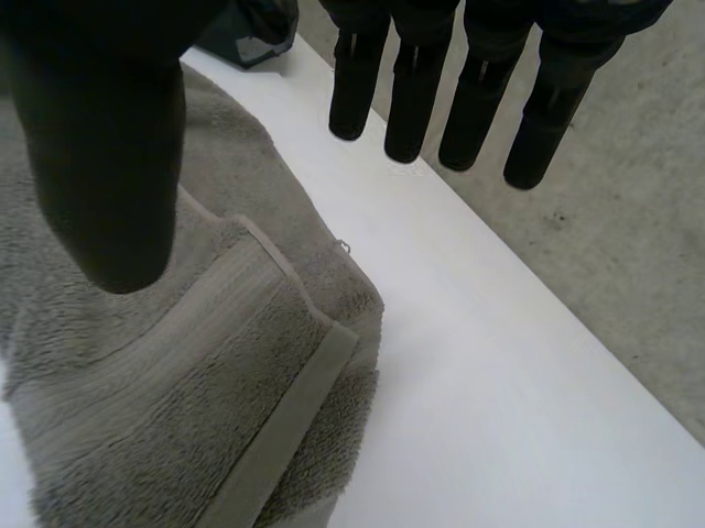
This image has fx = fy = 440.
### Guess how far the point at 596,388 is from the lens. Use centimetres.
50.0

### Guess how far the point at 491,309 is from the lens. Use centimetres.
50.3

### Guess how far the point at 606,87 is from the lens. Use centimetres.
51.0

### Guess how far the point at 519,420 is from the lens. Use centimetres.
43.0

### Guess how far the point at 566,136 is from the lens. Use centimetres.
54.5

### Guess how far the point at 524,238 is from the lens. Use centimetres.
60.1

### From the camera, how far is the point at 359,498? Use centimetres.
32.8

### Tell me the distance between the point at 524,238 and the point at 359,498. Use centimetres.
41.8

